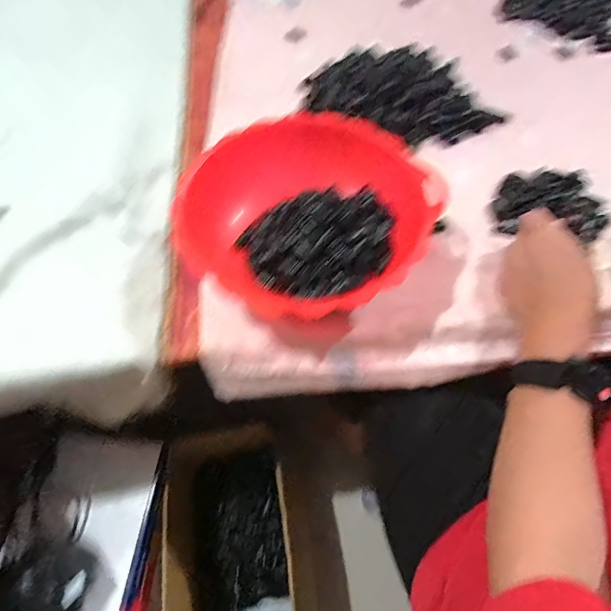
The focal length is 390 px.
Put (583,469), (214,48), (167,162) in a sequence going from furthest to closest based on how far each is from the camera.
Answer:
(214,48), (167,162), (583,469)

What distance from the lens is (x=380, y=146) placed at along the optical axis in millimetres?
414

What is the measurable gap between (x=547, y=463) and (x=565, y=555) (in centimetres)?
5.8

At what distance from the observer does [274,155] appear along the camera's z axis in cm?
44.4

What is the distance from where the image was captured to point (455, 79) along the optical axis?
1.986ft

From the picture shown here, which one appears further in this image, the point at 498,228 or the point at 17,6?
the point at 17,6

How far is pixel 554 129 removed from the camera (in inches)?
26.75

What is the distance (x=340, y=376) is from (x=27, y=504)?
52.9cm

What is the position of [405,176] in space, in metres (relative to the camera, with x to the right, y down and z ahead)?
(0.105, -0.134, 0.402)

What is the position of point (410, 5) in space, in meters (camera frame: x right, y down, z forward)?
(0.208, -0.595, 0.766)

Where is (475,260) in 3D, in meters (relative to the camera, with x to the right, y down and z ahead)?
(0.187, -0.050, 0.425)

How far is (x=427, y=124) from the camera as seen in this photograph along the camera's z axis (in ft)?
1.765

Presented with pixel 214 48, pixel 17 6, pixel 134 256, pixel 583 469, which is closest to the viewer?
pixel 583 469

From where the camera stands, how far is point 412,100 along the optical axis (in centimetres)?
53.8

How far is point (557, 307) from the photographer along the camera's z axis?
1.185 feet

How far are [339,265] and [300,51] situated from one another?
1.698ft

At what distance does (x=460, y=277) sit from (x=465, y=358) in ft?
0.292

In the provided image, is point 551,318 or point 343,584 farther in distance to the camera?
point 343,584

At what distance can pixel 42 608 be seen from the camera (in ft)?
1.729

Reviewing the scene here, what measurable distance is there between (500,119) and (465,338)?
361 mm

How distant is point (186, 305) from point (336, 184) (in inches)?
8.40

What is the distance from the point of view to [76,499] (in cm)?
60.3

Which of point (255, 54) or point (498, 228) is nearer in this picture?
point (498, 228)
